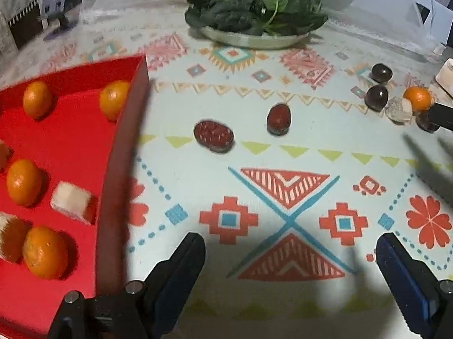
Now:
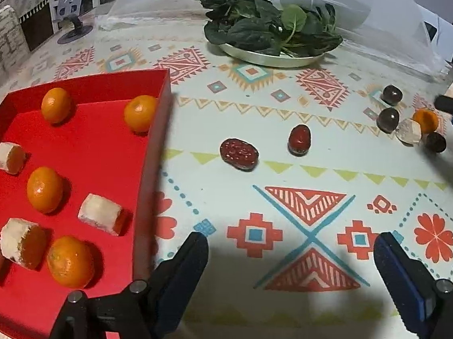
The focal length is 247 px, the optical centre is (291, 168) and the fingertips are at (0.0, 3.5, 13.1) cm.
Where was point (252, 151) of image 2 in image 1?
[225, 131]
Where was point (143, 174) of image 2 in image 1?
[111, 159]
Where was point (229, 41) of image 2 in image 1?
[210, 24]
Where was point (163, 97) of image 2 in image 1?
[139, 83]
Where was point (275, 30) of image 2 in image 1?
[257, 12]
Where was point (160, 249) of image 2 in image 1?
[132, 237]
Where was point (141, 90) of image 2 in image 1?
[116, 78]
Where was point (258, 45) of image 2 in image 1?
[238, 26]
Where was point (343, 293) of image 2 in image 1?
[325, 282]
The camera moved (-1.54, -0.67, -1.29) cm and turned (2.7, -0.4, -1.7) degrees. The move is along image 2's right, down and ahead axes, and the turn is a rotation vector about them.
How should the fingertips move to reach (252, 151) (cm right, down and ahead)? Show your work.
Same point in image 1: (225, 131)
Lens distortion: small
Corrected for the turn = (225, 131) rotated by (-2.7, 0.4, 1.7) degrees = (228, 141)
Shift in x = 228 − 252 = -24 px
Pixels from centre = 228 − 291 = -63 px
Depth = (focal length × move right − pixels from centre × move ahead) ÷ shift = (247 × (-1.54) − (-63) × (-1.29)) ÷ (-24) = (-380.38 − 81.27) ÷ (-24) = -461.65 ÷ (-24) = 19.2 cm
Right of the camera = (x − centre x) × depth ÷ focal length = (252 − 291) × 19.2 ÷ 247 = -3.0 cm
Down from the camera = (y − centre y) × depth ÷ focal length = (151 − 168) × 19.2 ÷ 247 = -1.3 cm
Offset = (right, down, depth) − fingertips = (-3.0, -1.3, 19.2) − (0.0, 3.5, 13.1) = (-3.0, -4.8, 6.1) cm
Between the fingers? no
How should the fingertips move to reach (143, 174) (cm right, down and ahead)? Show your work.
Same point in image 1: (111, 159)
Lens distortion: too large to triangulate
Depth ≈ 13.2 cm
Right of the camera ≈ -9.1 cm
Down from the camera ≈ 0.4 cm
Offset = (right, down, depth) − fingertips = (-9.1, 0.4, 13.2) − (0.0, 3.5, 13.1) = (-9.1, -3.1, 0.1) cm
Between the fingers? no
